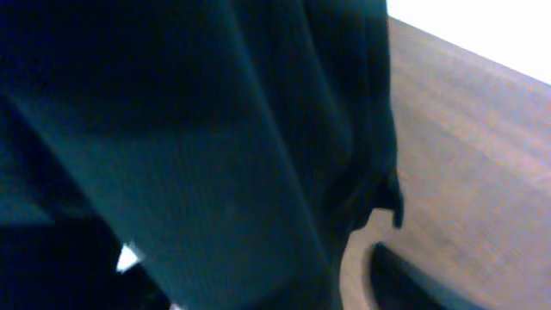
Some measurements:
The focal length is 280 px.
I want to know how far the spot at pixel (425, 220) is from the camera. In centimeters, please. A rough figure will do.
30 cm
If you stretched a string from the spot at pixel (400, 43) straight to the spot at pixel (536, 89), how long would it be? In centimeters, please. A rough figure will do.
20 cm
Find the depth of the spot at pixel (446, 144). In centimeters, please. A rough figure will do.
34 cm
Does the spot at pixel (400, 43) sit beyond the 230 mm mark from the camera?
yes
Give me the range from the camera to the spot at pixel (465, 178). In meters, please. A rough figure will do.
0.31 m
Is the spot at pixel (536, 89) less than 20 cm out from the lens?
no
